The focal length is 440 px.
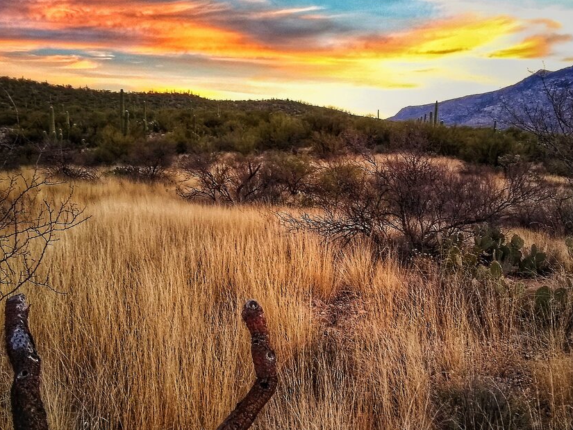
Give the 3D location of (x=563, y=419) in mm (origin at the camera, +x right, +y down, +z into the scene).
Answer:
(1428, 1052, 2078)

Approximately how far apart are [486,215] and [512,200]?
537mm

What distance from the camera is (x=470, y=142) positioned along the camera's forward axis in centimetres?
2082

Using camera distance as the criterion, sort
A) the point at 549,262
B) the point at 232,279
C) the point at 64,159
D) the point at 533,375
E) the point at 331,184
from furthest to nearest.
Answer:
the point at 64,159
the point at 331,184
the point at 549,262
the point at 232,279
the point at 533,375

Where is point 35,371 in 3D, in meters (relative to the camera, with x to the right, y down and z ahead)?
(-0.70, 0.44, 1.28)

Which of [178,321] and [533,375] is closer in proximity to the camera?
[533,375]

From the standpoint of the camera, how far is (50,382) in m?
2.59

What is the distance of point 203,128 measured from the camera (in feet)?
80.3

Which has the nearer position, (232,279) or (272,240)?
(232,279)

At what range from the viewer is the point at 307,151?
19108mm

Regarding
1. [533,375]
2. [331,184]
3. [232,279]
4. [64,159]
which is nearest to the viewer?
[533,375]

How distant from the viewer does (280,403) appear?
8.02ft

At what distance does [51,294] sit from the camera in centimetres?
384

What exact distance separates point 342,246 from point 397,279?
1.54m

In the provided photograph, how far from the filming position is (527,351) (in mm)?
3012

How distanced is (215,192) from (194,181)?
132 inches

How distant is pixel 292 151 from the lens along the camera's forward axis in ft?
64.0

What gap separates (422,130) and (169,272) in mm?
18782

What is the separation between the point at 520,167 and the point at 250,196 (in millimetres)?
6720

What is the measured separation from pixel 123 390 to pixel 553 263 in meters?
5.42

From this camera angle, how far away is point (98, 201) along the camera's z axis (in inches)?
405

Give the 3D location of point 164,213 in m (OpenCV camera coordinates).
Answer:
(-2.18, -0.01, 8.12)
